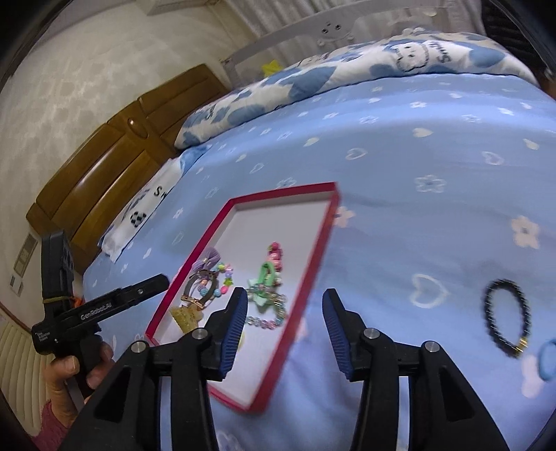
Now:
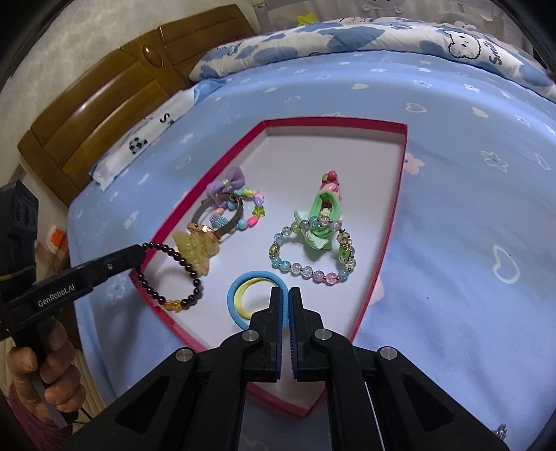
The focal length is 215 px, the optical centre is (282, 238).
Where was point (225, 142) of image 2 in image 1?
[207, 218]
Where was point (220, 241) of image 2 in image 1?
[204, 307]
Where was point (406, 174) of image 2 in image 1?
[337, 229]
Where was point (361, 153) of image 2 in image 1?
[301, 218]
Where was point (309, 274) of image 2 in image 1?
[258, 323]
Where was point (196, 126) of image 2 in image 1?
[185, 200]
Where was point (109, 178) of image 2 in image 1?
[118, 251]
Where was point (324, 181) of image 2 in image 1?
[270, 251]
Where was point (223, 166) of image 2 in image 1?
[204, 245]
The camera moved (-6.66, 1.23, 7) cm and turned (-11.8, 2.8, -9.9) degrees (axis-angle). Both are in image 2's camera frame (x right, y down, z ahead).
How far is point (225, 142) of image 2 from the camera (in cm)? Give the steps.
Match in image 1: (207, 218)
Lens distortion: too large to triangulate
Depth: about 35.3 cm
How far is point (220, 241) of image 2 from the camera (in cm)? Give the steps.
Match in image 1: (204, 307)
Lens distortion: too large to triangulate
Depth: about 20.5 cm
